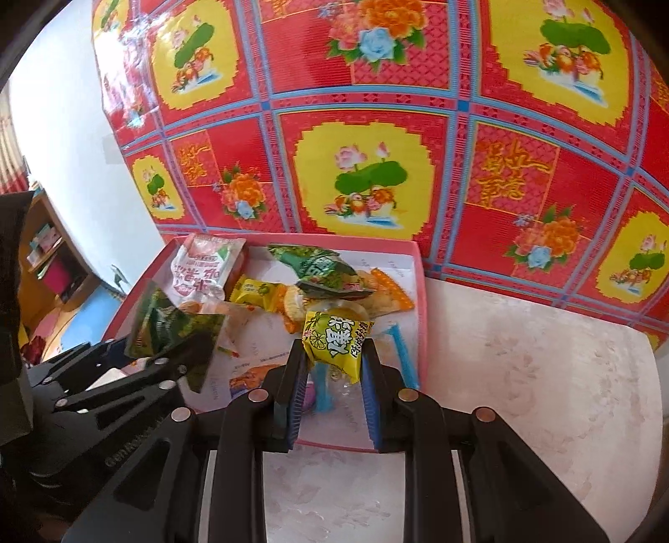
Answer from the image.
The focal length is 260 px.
Input: Is the point at x=464, y=150 at less than 200 mm from the camera?
Output: Yes.
Input: i need the depth for the point at x=445, y=229
Output: 178 mm.
Input: What distance is the point at x=427, y=297 from the camera at?
Output: 198 mm.
Input: Who's closer to the camera, the point at x=400, y=300 or the point at x=259, y=250?
Output: The point at x=400, y=300.
